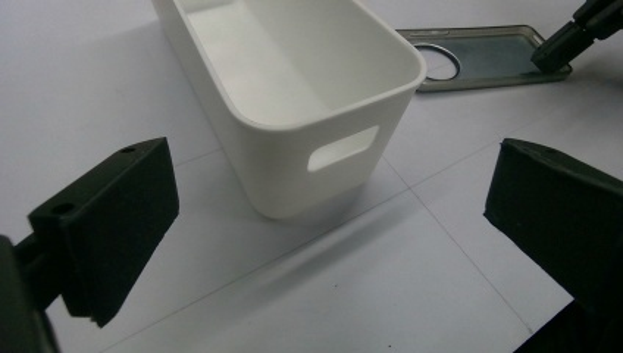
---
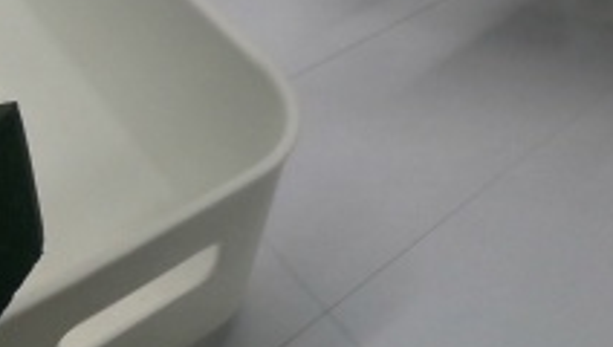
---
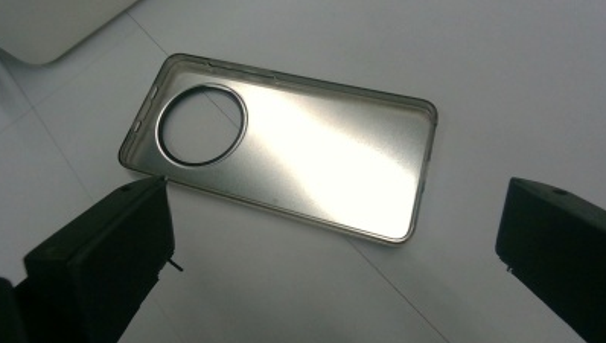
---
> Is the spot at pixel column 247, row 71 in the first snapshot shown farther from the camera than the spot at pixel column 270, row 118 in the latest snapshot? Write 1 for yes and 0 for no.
1
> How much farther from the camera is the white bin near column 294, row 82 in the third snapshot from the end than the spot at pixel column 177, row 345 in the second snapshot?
87 millimeters
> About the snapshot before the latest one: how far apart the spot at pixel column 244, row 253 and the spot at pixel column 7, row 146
88 millimeters
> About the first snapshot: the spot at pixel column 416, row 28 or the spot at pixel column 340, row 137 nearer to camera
the spot at pixel column 340, row 137
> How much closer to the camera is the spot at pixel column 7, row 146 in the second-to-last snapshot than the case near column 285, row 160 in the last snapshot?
102 millimeters
